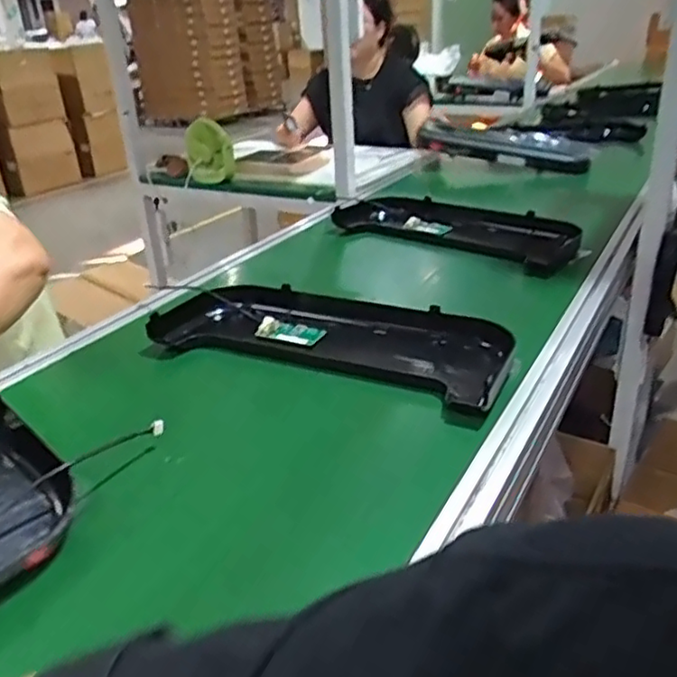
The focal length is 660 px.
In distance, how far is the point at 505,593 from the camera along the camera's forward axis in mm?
155

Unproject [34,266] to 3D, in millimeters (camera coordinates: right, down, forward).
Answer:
(-337, -80, 728)

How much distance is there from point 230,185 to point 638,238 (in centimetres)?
111.7

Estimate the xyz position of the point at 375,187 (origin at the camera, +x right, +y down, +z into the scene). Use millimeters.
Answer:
(102, -422, 1833)

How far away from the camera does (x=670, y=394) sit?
219.2 centimetres

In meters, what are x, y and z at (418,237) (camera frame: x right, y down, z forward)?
(0.163, -0.206, 1.342)

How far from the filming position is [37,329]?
1029 millimetres

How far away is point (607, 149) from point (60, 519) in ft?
6.128

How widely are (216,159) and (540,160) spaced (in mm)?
904

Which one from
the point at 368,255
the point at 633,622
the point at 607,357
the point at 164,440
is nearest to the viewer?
the point at 633,622

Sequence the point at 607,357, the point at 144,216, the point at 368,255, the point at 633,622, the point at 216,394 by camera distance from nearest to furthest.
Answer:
the point at 633,622, the point at 216,394, the point at 368,255, the point at 607,357, the point at 144,216

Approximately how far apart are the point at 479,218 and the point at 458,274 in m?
0.122

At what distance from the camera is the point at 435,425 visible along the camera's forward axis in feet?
2.437

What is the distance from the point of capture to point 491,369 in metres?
0.851

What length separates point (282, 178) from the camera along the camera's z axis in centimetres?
190.7

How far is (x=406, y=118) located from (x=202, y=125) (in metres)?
0.794

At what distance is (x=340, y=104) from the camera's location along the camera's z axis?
160.4 centimetres

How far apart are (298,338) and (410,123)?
159.3 cm

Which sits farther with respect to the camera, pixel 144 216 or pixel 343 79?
pixel 144 216

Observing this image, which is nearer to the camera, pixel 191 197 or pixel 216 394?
pixel 216 394

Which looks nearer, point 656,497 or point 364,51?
point 656,497

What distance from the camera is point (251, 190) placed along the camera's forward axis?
1.924m

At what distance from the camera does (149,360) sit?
0.921 meters
